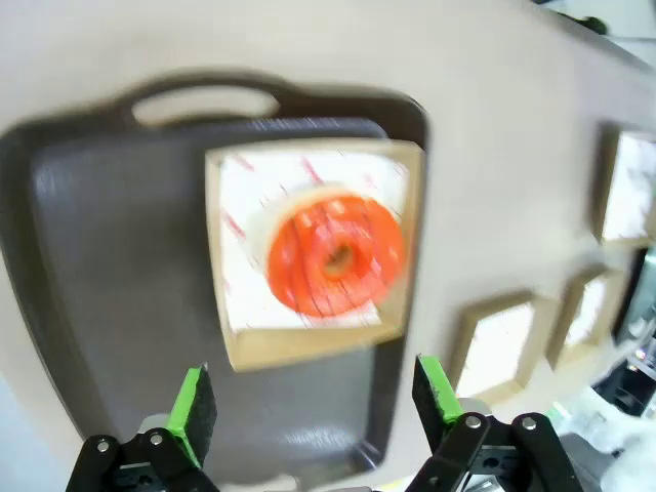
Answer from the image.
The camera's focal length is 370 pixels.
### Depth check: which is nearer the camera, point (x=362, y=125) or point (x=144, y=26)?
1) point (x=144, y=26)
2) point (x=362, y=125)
1)

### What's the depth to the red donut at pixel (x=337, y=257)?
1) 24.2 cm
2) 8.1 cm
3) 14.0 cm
1)

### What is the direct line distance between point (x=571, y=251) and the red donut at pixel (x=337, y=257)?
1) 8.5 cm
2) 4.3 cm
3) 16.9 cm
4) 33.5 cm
4)

